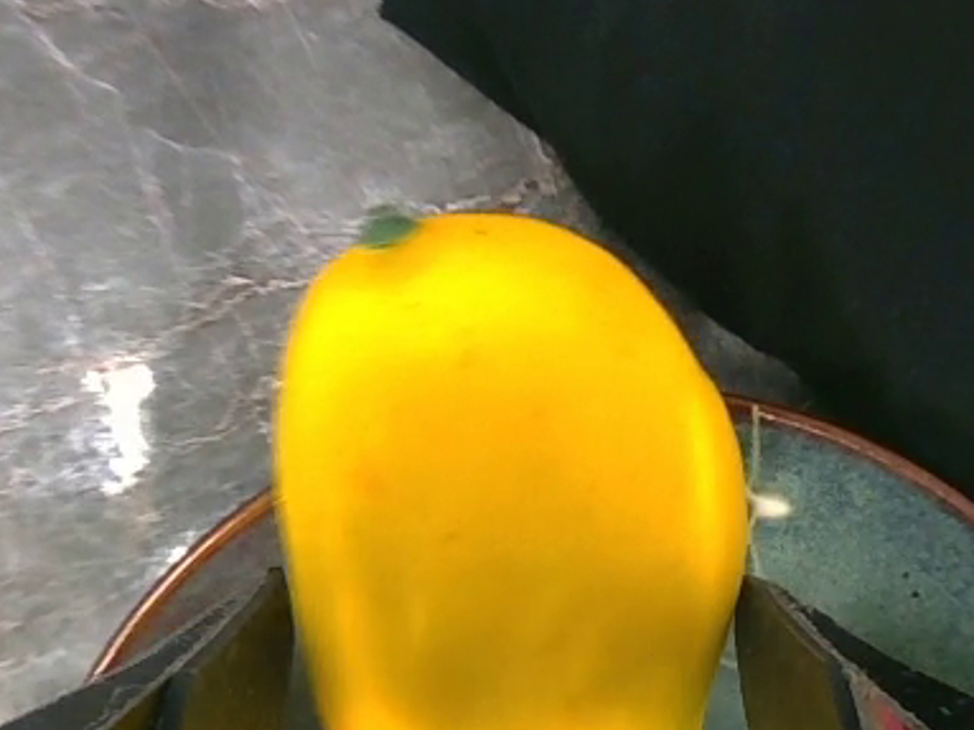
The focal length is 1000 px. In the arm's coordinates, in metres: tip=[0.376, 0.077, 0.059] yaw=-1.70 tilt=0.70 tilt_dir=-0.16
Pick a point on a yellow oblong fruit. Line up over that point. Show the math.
Yellow oblong fruit: pixel (507, 540)
Where the gripper would land: (514, 604)
Offset right in the picture ~ -0.001 m
Offset up in the picture ~ 0.015 m
Picture right, in the arm's axes = (cos(yaw), sin(yaw)) = (cos(-1.70), sin(-1.70)) = (-0.129, -0.992)
Picture up, in the arm's axes = (-sin(yaw), cos(yaw)) = (0.992, -0.129)
Move = offset right * picture right + offset up * picture up = -0.001 * (-0.129, -0.992) + 0.015 * (0.992, -0.129) = (0.015, -0.001) m
New position = tip + move = (0.376, 0.077) + (0.015, -0.001) = (0.391, 0.076) m
Length of the move = sqrt(0.015**2 + (-0.001)**2) = 0.015 m
Lined up already (within 0.02 m)? 0.015 < 0.02, so yes
